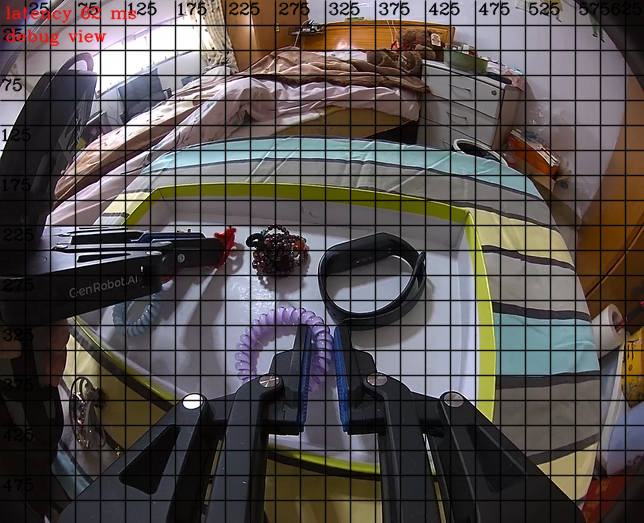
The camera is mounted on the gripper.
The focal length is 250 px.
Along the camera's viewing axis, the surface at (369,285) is 15cm out.
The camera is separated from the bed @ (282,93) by 68cm.
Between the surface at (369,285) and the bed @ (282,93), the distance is 82cm.
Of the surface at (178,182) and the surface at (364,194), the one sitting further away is the surface at (178,182).
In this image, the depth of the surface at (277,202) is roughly 18cm.
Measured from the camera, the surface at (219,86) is 122cm away.
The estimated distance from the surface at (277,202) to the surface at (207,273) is 7cm.
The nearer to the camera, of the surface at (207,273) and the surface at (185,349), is the surface at (185,349).
